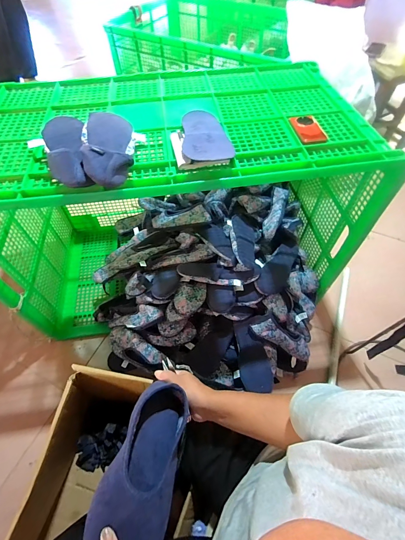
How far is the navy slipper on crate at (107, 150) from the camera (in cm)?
57.6
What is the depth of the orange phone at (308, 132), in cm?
65.9
